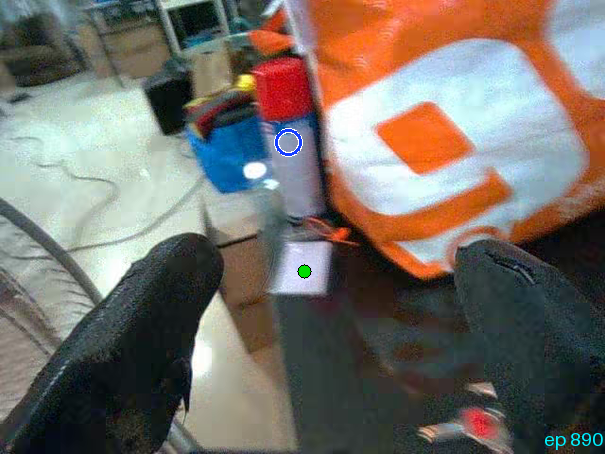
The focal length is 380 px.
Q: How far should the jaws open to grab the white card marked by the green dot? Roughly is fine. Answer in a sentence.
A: Side to side, the width of the white card marked by the green dot is about 66mm.
